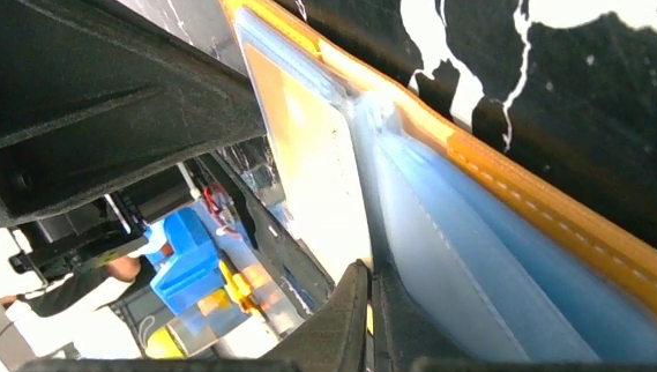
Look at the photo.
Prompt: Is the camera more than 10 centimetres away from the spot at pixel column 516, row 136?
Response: No.

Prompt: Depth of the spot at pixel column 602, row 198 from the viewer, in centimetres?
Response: 6.8 centimetres.

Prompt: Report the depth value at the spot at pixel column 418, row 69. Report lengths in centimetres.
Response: 9.2 centimetres.

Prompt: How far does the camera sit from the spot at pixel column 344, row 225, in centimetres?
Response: 14.8 centimetres.

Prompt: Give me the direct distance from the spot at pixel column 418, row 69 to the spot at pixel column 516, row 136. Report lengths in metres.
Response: 0.024 metres.

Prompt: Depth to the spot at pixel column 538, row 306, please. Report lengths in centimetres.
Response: 7.7 centimetres.

